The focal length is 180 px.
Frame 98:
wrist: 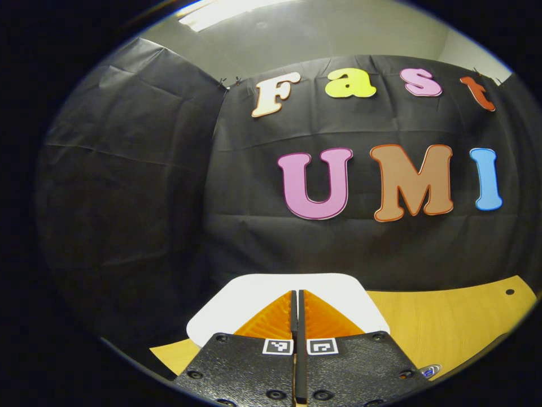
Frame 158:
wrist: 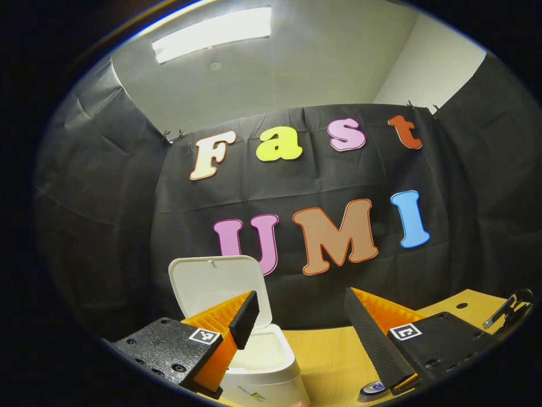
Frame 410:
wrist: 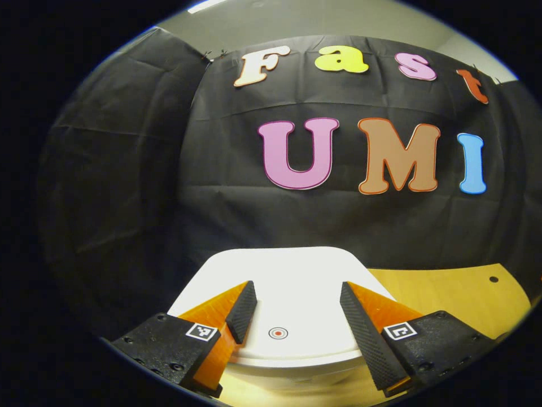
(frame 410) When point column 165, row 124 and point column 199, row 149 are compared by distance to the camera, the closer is point column 165, row 124.
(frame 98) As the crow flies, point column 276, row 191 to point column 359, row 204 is 14 inches.
